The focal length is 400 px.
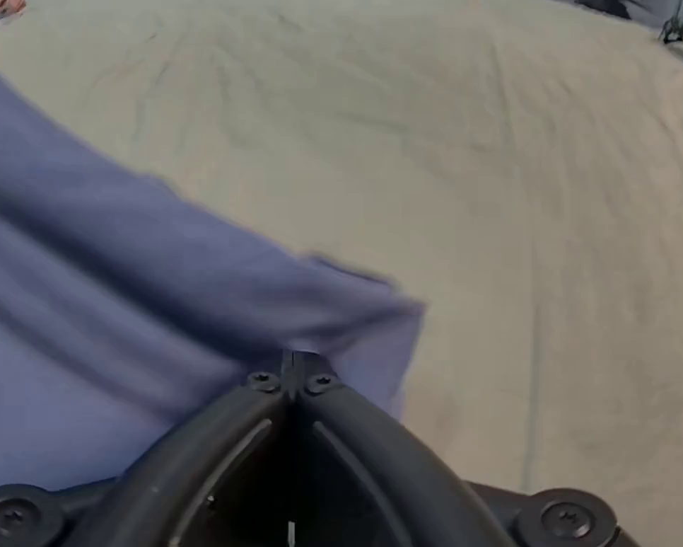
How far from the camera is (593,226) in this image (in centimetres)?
23.3

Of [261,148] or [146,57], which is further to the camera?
[146,57]

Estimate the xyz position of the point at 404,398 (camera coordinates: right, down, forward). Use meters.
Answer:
(0.026, 0.051, 0.161)

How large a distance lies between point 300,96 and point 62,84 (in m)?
0.253

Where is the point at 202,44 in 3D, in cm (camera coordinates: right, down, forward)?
(-15.1, -24.6, 36.9)

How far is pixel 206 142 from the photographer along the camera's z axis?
25.7cm

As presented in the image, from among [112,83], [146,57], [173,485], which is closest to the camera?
[173,485]

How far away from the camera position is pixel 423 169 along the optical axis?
0.839 feet

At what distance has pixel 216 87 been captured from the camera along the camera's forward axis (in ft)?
1.006

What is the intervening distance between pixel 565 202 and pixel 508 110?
118mm

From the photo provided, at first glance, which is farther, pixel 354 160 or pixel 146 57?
pixel 146 57

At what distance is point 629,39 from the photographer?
1.874ft

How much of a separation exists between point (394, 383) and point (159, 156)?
0.208 metres

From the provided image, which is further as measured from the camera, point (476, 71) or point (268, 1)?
point (268, 1)

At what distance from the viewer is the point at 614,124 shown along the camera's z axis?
32.5cm

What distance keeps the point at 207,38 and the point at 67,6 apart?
1.425 ft

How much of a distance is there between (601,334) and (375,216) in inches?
5.57

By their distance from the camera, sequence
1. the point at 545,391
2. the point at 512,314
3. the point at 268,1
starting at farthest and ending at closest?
1. the point at 268,1
2. the point at 512,314
3. the point at 545,391

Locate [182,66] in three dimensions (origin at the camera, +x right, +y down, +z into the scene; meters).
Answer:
(-0.154, -0.197, 0.331)

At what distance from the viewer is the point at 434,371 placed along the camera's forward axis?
171mm

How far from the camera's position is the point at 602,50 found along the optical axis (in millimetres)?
484

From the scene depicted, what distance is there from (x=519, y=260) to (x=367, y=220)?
0.291 feet

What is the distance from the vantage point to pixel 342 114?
0.952ft
